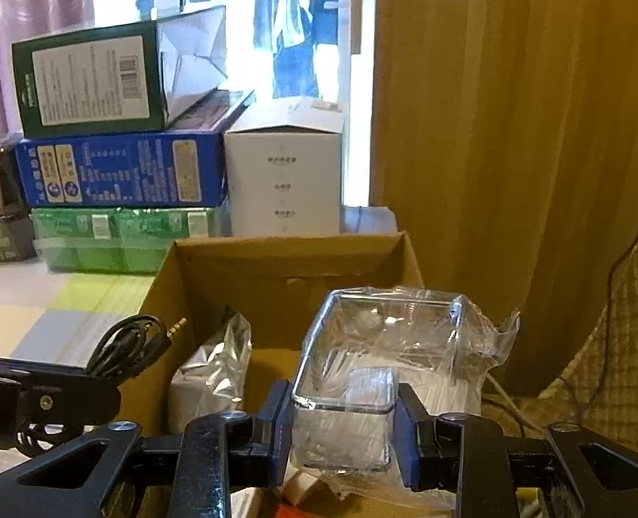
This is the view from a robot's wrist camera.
### Am I right that point (91, 302) is closer to the camera than point (125, 492), or not?
no

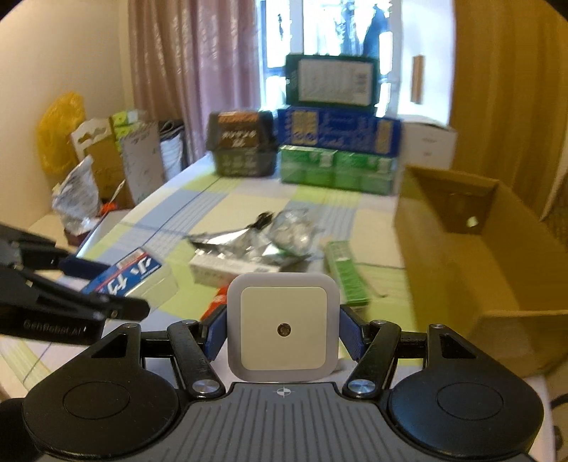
### Am I right that point (348, 409) is closer to the camera than point (436, 296), or not?
yes

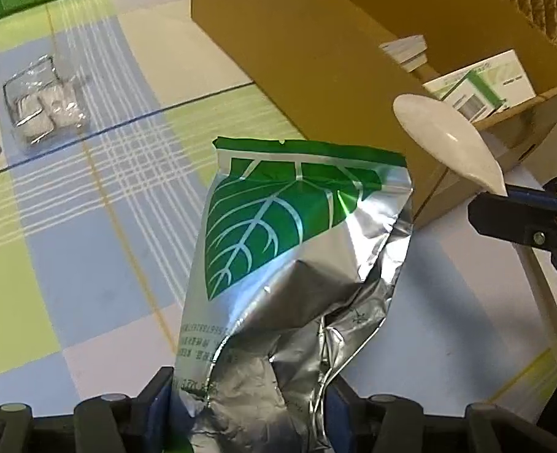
### Am I right that point (369, 373) is closer to the camera than point (336, 318), or not?
no

